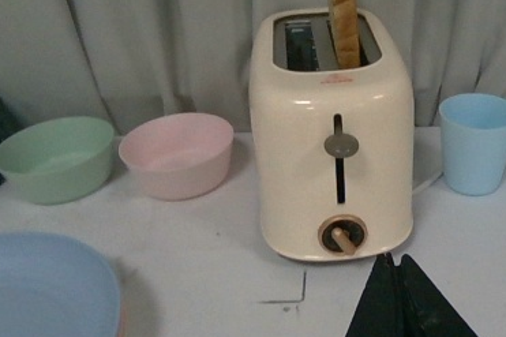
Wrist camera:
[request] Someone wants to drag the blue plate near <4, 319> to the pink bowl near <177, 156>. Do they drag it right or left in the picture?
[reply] right
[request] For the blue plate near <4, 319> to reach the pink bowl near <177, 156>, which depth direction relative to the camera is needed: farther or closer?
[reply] farther
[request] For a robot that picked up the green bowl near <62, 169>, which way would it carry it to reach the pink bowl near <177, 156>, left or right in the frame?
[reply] right
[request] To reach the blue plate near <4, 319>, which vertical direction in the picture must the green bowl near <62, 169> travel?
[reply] down
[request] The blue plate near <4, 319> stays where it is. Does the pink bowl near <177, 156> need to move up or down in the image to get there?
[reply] down
